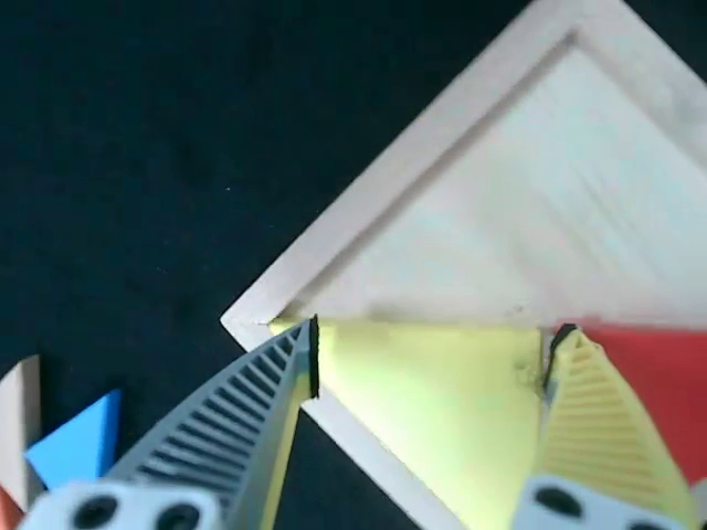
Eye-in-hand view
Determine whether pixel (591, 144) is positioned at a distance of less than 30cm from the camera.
yes
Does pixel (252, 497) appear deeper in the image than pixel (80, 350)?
no
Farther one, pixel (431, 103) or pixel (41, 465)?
It would be pixel (41, 465).
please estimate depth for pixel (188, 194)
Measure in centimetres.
It's about 13.9cm away.
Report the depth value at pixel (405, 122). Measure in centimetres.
I'd estimate 12.8cm.
